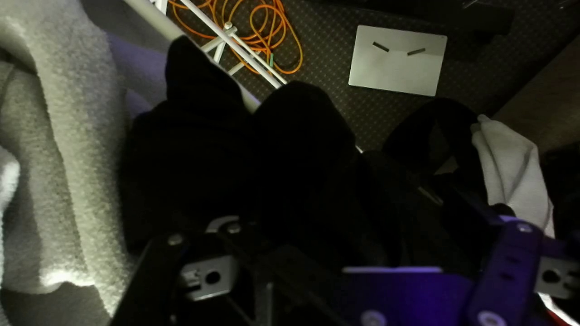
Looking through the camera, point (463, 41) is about 110.0cm away.
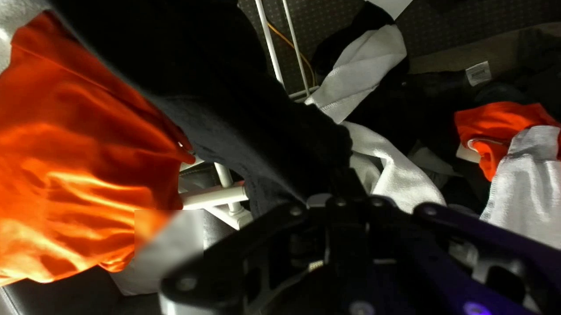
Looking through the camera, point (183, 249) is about 106.3cm away.
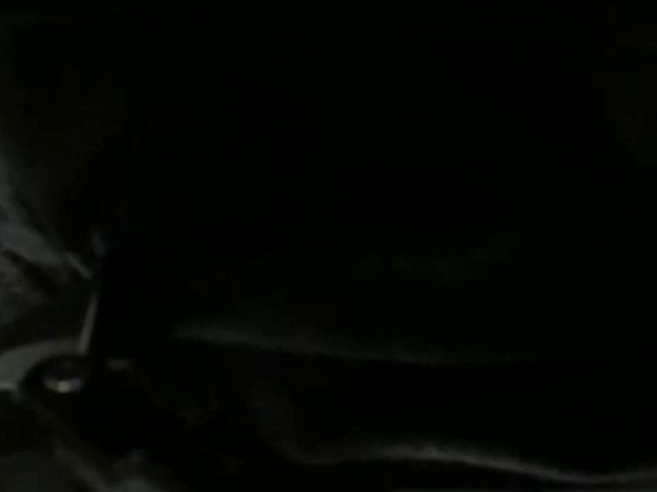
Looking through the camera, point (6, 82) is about 15.5cm away.
